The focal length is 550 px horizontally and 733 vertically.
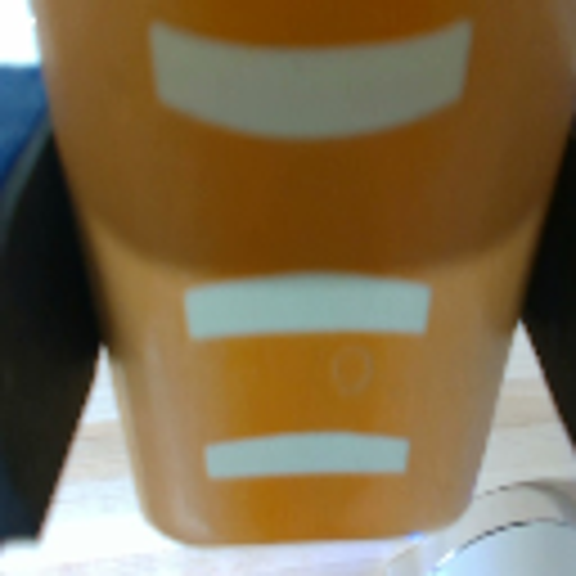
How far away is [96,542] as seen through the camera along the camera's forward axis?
39.7cm

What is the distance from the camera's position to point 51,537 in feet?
1.28

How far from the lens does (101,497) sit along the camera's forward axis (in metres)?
0.37

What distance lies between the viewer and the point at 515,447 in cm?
38.6

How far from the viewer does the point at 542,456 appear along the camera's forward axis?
0.39 meters

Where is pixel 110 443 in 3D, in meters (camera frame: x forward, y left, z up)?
(0.347, 0.111, -0.073)

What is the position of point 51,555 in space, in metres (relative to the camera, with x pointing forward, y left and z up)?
(0.402, 0.170, -0.145)

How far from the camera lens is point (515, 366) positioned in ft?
1.13

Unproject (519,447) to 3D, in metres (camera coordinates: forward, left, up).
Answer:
(0.386, -0.159, -0.083)

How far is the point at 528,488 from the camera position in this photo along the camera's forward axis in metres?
0.41

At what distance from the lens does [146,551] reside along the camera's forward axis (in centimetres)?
40.8

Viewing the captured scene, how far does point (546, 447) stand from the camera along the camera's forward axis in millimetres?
388
